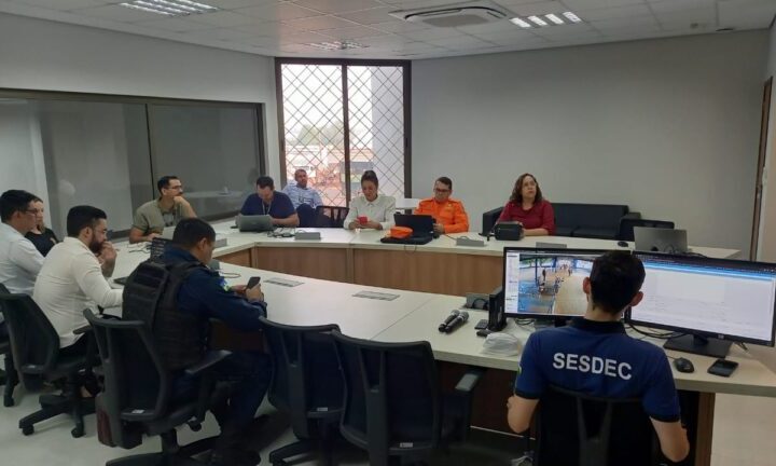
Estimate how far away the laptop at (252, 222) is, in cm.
516.4
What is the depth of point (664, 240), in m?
3.486
